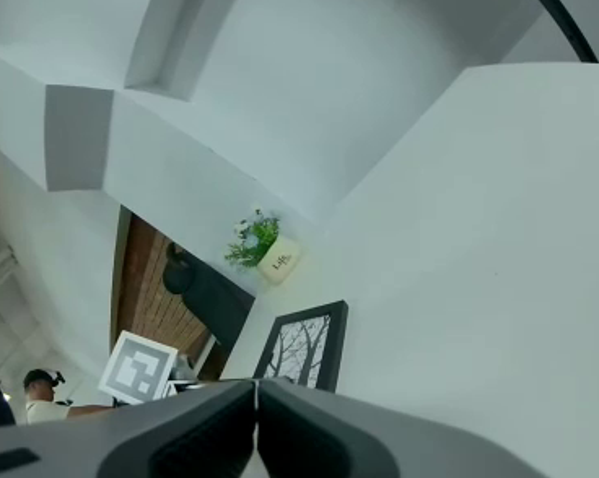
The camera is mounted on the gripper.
Distance, point x=225, y=161 to point x=474, y=360?
A: 140mm
B: 651mm
C: 301mm
D: 1407mm
=> B: 651mm
Is the gap between the camera and point x=378, y=381 smaller than 300mm?
A: No
B: Yes
=> B: Yes
Which one is deeper in the image, point x=157, y=381 or point x=52, y=277?
A: point x=157, y=381
B: point x=52, y=277
=> B: point x=52, y=277
What distance separates point x=157, y=381 from point x=378, y=381?
A: 196mm
B: 913mm
C: 91mm
D: 423mm
=> A: 196mm
Checking: how far is point x=56, y=135 from point x=314, y=134?
A: 6645mm
B: 1627mm
C: 805mm
D: 3288mm
=> C: 805mm
What is the depth value of point x=314, y=134?
A: 430mm
B: 726mm
C: 1224mm
=> B: 726mm
Check which of point x=474, y=360 and point x=225, y=161 is farther from the camera.
A: point x=225, y=161
B: point x=474, y=360
=> A: point x=225, y=161
